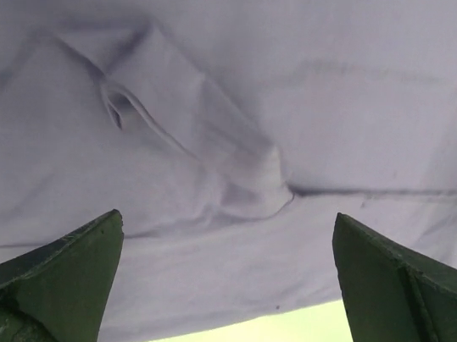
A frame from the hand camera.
> Along the direction of approach, how far does the cloth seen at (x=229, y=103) lie ahead of the tips (cm)?
11
